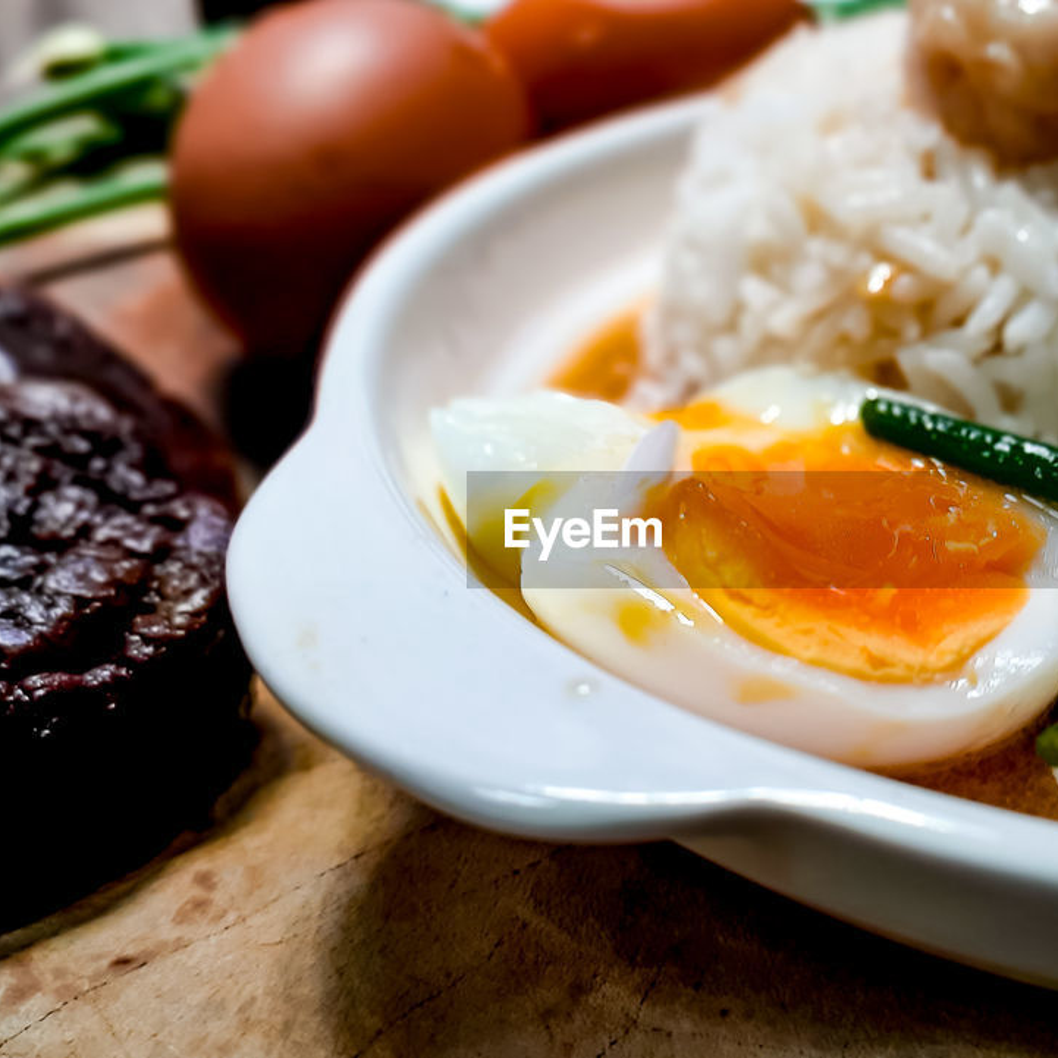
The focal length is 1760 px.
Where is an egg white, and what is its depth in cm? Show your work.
Pixel: (715, 656)
Endpoints: (439, 442), (1042, 713)
Apparent size = √((1042 - 439)² + (713 - 442)²) = 661 px
Real size ≈ 5.4 cm
Distance = focal length · real size / apparent size = 1760 · 5.4 / 661 = 14.4 cm
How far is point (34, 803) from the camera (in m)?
0.144
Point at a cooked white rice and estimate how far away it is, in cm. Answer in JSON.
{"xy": [991, 253], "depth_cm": 18.8}
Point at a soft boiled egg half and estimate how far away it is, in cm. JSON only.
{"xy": [775, 567], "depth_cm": 14.5}
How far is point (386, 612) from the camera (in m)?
0.133
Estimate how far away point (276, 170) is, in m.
0.239
